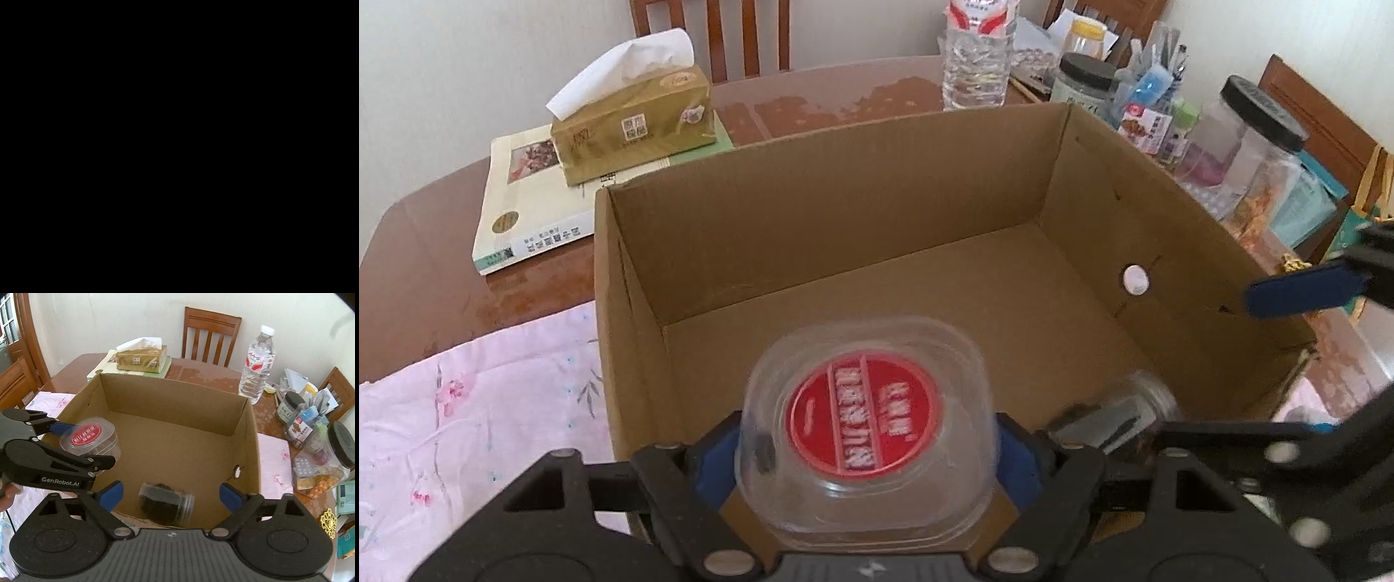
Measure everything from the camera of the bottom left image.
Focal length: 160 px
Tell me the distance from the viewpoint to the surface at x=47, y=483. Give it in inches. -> 3.9in
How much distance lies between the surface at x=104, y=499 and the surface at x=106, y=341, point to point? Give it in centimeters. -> 156.5cm
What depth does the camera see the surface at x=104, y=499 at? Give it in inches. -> 3.9in
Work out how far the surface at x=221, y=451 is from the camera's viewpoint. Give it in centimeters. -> 31.8cm
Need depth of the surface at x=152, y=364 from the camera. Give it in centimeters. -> 41.6cm
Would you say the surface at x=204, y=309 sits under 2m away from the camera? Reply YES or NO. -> YES
